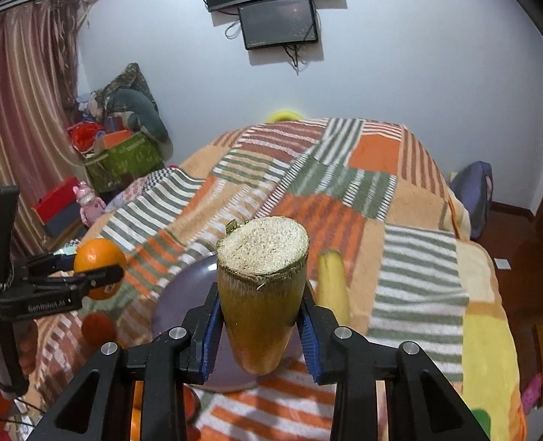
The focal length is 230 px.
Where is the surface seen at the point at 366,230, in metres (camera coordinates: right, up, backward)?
(0.145, -0.014, -0.333)

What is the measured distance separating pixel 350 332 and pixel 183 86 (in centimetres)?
163.9

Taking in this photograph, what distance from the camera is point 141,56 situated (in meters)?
1.148

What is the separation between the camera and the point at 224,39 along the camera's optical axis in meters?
1.036

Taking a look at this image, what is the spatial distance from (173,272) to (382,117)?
1.312 m

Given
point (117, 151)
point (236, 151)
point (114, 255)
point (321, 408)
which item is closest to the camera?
point (321, 408)

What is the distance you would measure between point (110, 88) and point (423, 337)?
197.4 centimetres

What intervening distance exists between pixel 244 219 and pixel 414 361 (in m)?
0.342

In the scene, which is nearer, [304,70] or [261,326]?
[261,326]

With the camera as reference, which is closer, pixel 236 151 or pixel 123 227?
pixel 123 227

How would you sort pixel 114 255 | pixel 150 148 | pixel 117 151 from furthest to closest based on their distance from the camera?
pixel 150 148, pixel 117 151, pixel 114 255

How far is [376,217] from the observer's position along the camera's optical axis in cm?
39.2

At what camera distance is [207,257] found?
0.317 meters

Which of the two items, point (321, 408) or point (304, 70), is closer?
point (321, 408)

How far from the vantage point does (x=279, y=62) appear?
1.082 m

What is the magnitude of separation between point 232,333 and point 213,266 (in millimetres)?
220

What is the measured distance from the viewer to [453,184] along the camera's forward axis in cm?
107.0

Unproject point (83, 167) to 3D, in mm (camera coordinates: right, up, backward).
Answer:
(-1383, 420, -1271)

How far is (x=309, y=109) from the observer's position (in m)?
1.221

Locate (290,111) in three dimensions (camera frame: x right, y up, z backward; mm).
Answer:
(115, 639, -1254)

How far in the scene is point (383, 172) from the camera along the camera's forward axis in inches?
16.95

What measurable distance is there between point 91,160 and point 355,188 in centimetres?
167.2

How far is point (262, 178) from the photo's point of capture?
1.651ft
